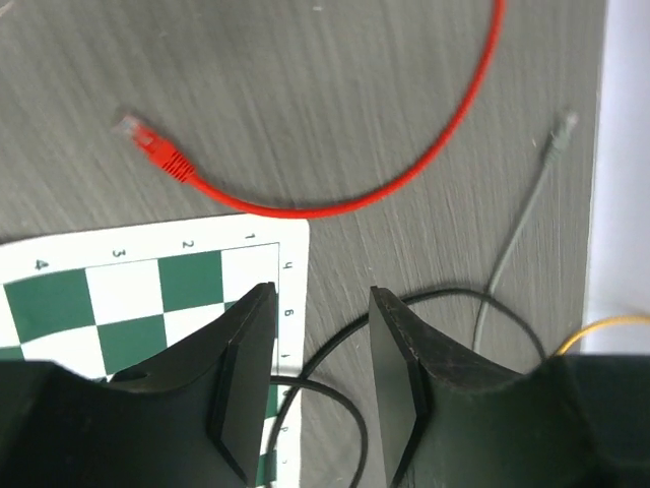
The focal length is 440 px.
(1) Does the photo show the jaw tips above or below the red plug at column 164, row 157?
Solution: below
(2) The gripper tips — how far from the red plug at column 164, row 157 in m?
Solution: 0.127
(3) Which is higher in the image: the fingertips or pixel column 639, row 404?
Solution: the fingertips
